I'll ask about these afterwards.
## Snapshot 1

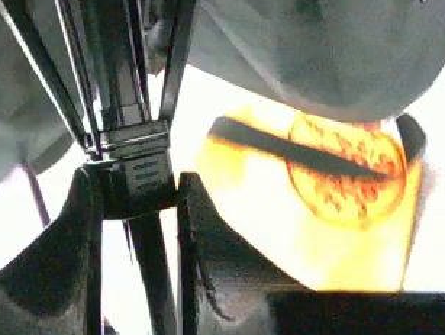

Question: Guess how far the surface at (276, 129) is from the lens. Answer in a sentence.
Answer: Looking through the camera, the surface at (276, 129) is about 66.5 cm away.

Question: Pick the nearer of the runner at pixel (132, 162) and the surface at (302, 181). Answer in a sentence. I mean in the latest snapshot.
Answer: Checking the runner at pixel (132, 162) against the surface at (302, 181), the one with less depth is the runner at pixel (132, 162).

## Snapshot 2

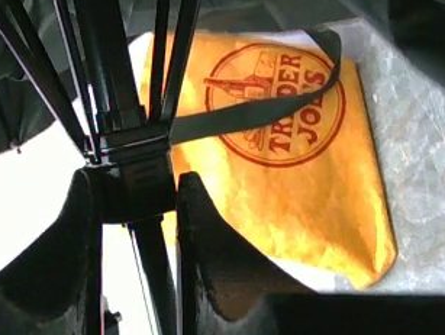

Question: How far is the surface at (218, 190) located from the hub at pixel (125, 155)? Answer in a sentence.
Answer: Measured point to point, the surface at (218, 190) and the hub at pixel (125, 155) are 51.6 cm apart.

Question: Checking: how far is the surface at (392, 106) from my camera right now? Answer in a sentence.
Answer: The surface at (392, 106) lies at roughly 62.2 cm from the camera.

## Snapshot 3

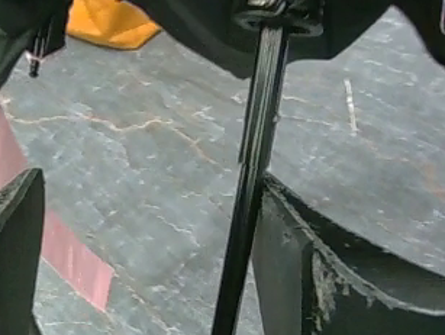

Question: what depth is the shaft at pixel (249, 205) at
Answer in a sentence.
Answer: The picture puts the shaft at pixel (249, 205) at a depth of 13.2 cm.

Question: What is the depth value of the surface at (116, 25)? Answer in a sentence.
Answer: The distance between the lens and the surface at (116, 25) is 57.1 cm.

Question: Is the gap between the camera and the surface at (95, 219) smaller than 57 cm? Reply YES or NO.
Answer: YES.

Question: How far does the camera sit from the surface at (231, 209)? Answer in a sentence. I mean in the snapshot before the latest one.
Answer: The z-distance from the camera to the surface at (231, 209) is 64.0 cm.

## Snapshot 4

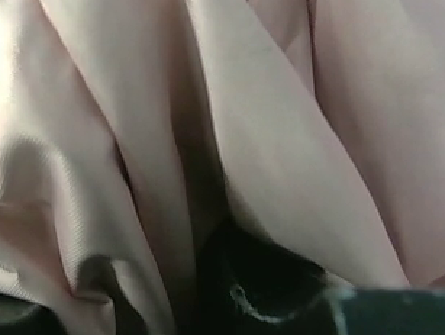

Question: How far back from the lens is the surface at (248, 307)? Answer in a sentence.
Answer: The surface at (248, 307) has a depth from the camera of 6.7 cm.

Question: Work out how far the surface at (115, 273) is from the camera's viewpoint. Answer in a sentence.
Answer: The z-distance from the camera to the surface at (115, 273) is 7.2 cm.

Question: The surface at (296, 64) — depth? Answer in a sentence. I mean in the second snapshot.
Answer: The z-distance from the camera to the surface at (296, 64) is 67.6 cm.

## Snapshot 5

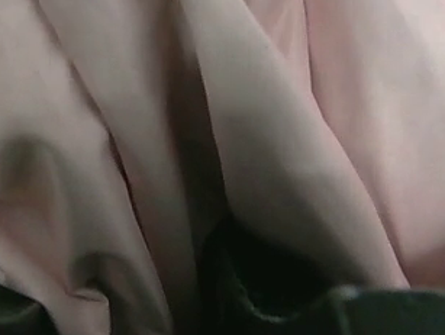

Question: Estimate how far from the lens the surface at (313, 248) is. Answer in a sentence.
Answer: Relative to the camera, the surface at (313, 248) sits at a depth of 7.5 cm.

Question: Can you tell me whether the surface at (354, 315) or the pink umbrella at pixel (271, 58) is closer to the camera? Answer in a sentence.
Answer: Of the surface at (354, 315) and the pink umbrella at pixel (271, 58), the shallower in depth is the surface at (354, 315).

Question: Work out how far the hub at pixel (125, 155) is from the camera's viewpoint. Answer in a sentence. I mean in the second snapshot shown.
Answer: The camera sees the hub at pixel (125, 155) at a depth of 12.8 cm.

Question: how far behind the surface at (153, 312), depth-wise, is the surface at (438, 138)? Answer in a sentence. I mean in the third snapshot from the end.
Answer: From the camera, the surface at (438, 138) is more distant than the surface at (153, 312) by 7.5 cm.

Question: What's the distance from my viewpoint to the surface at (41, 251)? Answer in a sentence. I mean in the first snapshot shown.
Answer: Along the camera's viewing axis, the surface at (41, 251) is 8.9 cm out.

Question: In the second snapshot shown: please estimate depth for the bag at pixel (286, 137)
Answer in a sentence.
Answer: The camera sees the bag at pixel (286, 137) at a depth of 64.7 cm.

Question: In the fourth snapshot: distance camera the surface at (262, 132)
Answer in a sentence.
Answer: The distance between the camera and the surface at (262, 132) comes out to 7.0 cm.

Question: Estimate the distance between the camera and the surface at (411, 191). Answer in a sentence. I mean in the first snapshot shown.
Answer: From where the picture was taken, the surface at (411, 191) is about 71.1 cm away.

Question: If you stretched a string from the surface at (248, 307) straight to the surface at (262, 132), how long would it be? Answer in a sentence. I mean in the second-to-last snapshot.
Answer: distance from the surface at (248, 307) to the surface at (262, 132) is roughly 2.0 cm

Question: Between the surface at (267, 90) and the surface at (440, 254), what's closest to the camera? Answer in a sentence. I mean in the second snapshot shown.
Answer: Of the surface at (267, 90) and the surface at (440, 254), the lower depth value goes to the surface at (440, 254).

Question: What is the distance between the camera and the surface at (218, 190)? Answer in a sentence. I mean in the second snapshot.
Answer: The camera is separated from the surface at (218, 190) by 64.3 cm.

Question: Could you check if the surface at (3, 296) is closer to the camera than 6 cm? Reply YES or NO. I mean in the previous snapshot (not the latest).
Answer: NO.

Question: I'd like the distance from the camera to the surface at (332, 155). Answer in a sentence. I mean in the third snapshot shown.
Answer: From where the picture was taken, the surface at (332, 155) is about 47.5 cm away.

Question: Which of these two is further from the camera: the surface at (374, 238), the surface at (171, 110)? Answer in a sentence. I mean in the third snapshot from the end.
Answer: Between the surface at (374, 238) and the surface at (171, 110), the one lying at greater depth is the surface at (171, 110).

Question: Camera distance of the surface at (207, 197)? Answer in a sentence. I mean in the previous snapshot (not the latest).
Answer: The estimated depth of the surface at (207, 197) from the camera is 8.4 cm.

